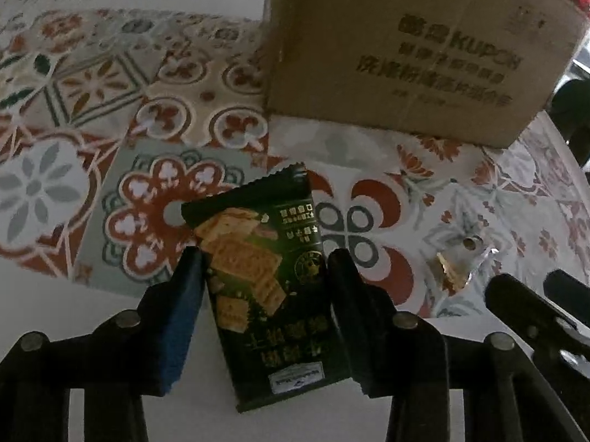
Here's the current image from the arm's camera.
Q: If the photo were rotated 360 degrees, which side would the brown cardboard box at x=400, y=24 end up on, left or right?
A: right
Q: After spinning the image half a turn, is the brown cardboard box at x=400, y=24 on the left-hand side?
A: yes
